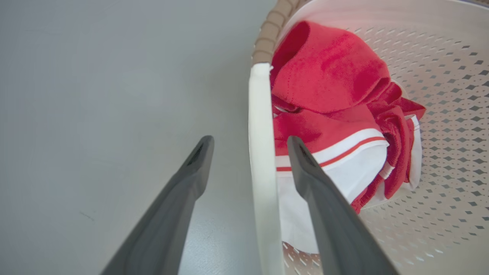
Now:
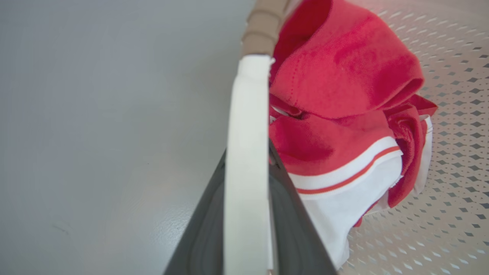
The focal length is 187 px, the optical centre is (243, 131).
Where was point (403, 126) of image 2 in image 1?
[390, 123]
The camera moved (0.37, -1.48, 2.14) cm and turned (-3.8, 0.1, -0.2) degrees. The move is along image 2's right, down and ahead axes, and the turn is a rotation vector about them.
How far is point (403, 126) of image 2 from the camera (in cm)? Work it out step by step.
In image 1: (390, 123)
Lens distortion: too large to triangulate
Depth ≈ 16.6 cm
